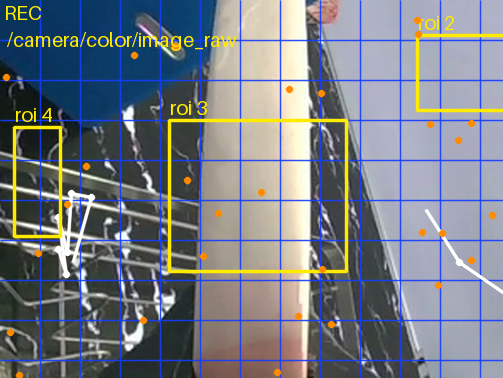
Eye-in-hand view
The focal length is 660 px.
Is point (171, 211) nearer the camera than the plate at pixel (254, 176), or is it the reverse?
The plate at pixel (254, 176), it seems.
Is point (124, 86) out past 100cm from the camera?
No
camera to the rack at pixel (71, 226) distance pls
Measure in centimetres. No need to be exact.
Close to 47cm.
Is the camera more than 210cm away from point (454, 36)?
No
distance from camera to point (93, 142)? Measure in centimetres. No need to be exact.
Estimated at 51cm.
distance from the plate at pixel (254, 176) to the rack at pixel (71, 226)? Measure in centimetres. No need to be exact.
~40cm
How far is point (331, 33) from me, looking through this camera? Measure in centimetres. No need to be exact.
Estimated at 97cm.
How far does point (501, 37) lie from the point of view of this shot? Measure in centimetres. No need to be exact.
I'd say 83cm.
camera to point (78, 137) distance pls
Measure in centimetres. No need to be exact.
It's roughly 50cm from the lens.
